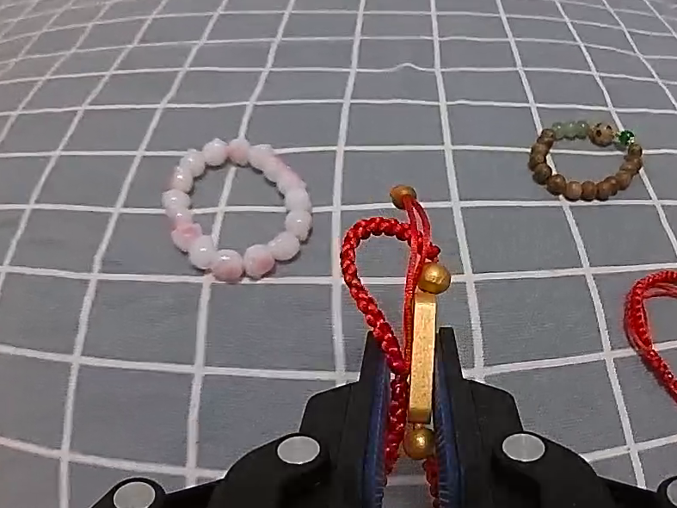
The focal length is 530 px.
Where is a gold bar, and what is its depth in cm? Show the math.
Position in the image: (422, 310)
Edge pixels: (418, 423), (425, 292)
Size in the image = √((425 - 418)² + (423 - 292)²) = 131 px
Physical size ≈ 2.9 cm
Distance = focal length × physical size / size in the image = 530 × 2.9 / 131 = 11.7 cm
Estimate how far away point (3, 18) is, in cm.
33.8
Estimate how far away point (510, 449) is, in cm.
7.4
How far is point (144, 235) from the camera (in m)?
0.202
